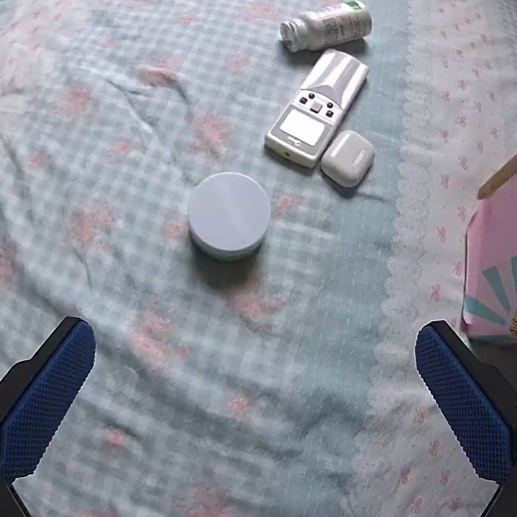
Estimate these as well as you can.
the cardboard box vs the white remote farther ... The white remote
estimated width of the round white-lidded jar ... 68 mm
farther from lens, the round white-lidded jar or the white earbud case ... The white earbud case
